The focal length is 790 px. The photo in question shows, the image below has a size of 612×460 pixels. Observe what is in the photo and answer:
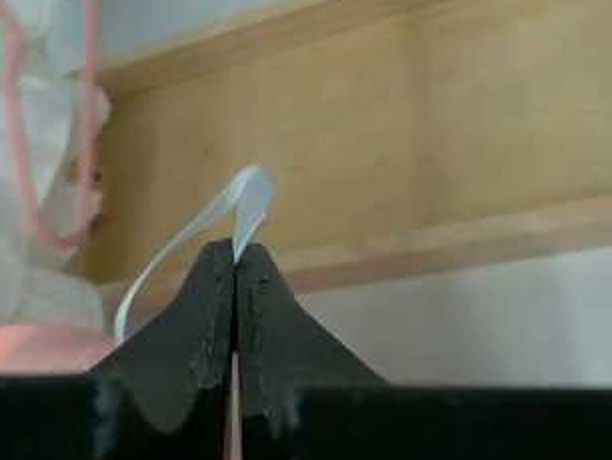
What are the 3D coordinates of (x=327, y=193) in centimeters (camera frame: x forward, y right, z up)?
(62.7, 1.7, 3.4)

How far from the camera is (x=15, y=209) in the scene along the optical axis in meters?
0.448

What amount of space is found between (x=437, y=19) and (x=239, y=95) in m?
0.182

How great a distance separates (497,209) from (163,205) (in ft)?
0.943

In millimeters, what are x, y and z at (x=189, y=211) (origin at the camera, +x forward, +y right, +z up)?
(676, -100, 21)

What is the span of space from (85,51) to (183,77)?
0.476 feet

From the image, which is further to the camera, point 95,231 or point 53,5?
point 95,231

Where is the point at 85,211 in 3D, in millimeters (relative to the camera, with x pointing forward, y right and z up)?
(529, -151, 16)

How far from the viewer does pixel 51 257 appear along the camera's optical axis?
0.489 m

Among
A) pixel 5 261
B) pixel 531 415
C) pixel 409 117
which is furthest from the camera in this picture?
pixel 409 117

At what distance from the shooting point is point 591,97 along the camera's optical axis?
56.5 cm

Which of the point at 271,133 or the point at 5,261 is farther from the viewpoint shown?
the point at 271,133

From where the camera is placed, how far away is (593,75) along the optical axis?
0.569 meters

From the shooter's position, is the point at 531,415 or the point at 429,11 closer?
the point at 531,415

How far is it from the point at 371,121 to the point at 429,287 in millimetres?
144

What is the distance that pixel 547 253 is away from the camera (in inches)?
21.19

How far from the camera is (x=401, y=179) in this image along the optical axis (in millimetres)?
606

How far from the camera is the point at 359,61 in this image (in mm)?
651

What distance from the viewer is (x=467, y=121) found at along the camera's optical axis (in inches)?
23.55

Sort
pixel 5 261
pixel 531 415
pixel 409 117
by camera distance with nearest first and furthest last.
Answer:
pixel 531 415 → pixel 5 261 → pixel 409 117

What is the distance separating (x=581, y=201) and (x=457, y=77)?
0.156 m

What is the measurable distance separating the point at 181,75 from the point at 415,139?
9.31 inches

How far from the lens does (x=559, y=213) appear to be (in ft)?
1.684
